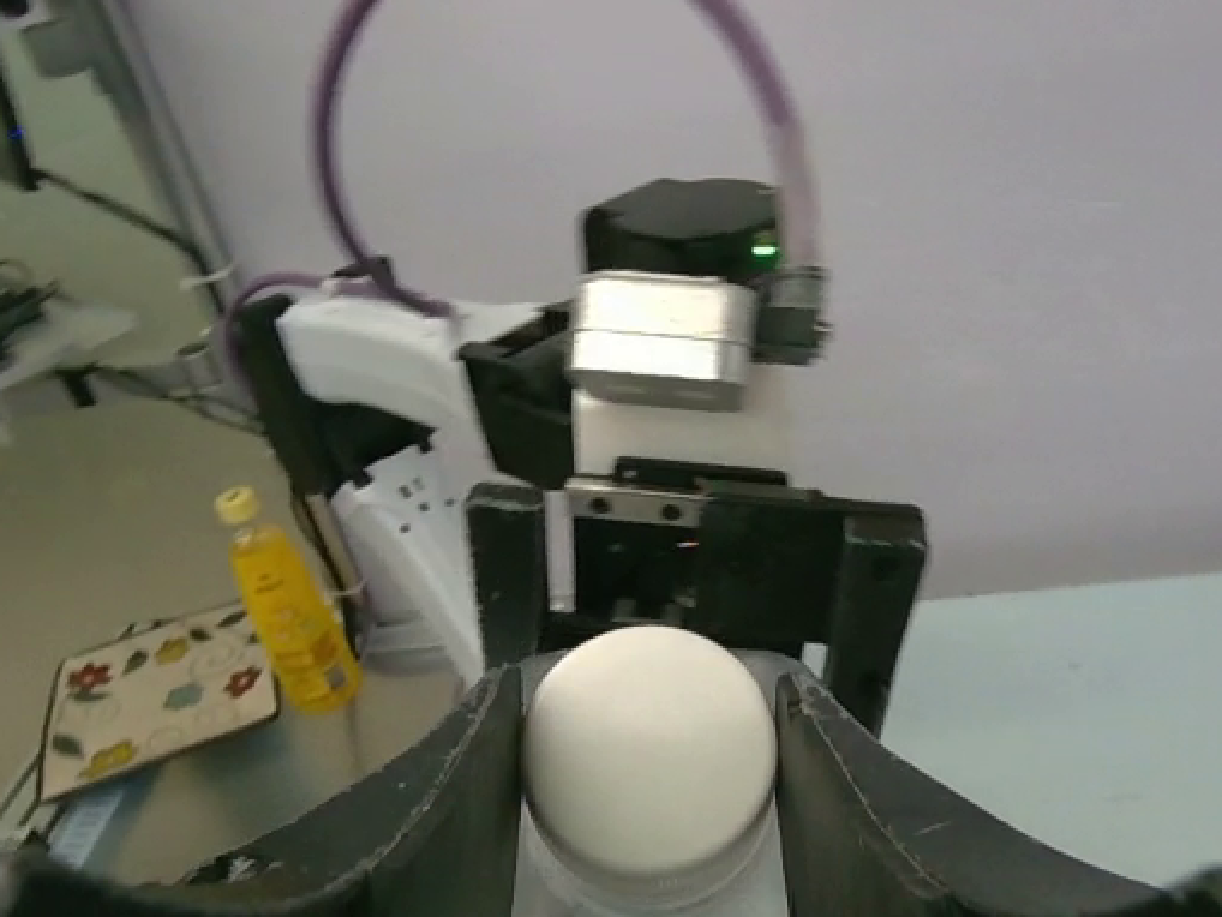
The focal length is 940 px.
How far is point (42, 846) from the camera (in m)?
0.778
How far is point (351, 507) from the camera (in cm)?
58.0
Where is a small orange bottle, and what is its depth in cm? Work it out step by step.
Pixel: (318, 668)
Endpoints: (250, 615), (317, 583)
Span in the image = √((317 - 250)² + (615 - 583)²) = 74 px
Actual span ≈ 6.2 cm
Depth = focal length × actual span / span in the image = 940 × 6.2 / 74 = 78.8 cm
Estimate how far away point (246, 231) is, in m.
0.736
